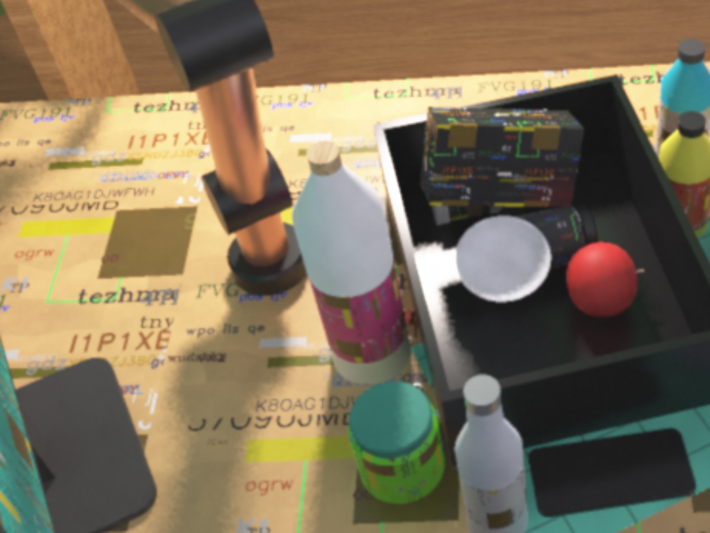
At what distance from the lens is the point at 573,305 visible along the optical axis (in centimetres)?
123.3

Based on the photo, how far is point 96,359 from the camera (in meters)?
1.283

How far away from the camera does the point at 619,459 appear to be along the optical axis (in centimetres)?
109.4

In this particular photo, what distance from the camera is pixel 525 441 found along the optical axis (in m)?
1.119

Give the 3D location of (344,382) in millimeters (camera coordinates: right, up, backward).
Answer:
(-11, -128, -1220)

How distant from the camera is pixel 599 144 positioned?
136.8 centimetres

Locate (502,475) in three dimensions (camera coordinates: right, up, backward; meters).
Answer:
(0.129, -0.183, -0.961)

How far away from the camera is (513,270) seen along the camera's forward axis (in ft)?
3.952

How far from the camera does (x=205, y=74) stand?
95.8cm

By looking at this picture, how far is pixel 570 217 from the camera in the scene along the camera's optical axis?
1.229m

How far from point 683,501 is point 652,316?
227 millimetres

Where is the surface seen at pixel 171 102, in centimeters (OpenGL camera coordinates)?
(-25.4, 22.9, -157.3)

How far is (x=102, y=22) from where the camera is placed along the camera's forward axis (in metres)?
2.490

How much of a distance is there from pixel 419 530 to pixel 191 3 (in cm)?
54.2
